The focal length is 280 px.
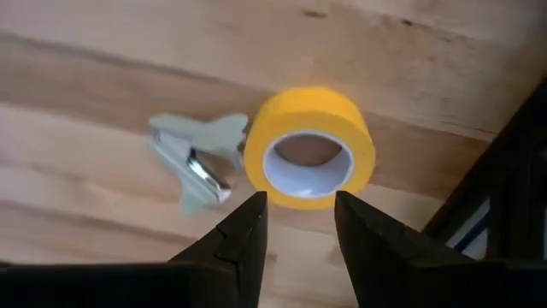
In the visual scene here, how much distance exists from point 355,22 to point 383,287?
0.103 meters

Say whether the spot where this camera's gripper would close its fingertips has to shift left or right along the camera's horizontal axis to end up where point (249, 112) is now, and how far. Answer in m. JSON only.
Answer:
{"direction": "left", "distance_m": 0.026}

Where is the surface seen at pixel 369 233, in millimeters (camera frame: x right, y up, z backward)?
(25, -22, -74)

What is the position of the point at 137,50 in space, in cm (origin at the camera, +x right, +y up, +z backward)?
(-7.0, 5.2, -13.6)

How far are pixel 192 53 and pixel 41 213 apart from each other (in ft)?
0.686

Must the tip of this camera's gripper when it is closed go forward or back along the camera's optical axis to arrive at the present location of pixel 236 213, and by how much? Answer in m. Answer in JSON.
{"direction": "back", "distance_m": 0.025}

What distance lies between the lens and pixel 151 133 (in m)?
0.165

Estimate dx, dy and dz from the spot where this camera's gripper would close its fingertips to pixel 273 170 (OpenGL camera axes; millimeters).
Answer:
(-13, 10, -39)

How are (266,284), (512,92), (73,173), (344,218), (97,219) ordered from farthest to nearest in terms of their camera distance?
1. (266,284)
2. (97,219)
3. (73,173)
4. (512,92)
5. (344,218)

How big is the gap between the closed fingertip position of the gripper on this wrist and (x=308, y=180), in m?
0.050

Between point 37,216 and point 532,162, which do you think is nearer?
point 532,162

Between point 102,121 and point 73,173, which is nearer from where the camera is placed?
point 102,121

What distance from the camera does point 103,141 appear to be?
17.4 cm

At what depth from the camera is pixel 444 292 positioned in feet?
0.155

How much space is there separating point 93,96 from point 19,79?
0.140 feet

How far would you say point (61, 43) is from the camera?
0.139 metres

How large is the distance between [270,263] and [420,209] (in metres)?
0.127

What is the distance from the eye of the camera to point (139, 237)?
0.233 meters

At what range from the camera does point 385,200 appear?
0.176 metres

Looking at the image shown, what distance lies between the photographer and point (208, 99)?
0.148 meters

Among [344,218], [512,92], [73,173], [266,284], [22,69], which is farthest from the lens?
[266,284]

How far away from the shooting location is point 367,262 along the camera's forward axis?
76mm

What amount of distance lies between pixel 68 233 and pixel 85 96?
0.509ft

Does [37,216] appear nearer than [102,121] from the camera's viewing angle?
No

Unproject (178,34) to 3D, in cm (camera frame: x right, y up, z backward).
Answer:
(-4.7, 5.6, -13.0)

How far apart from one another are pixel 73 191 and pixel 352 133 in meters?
0.210

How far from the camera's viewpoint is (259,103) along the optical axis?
0.146m
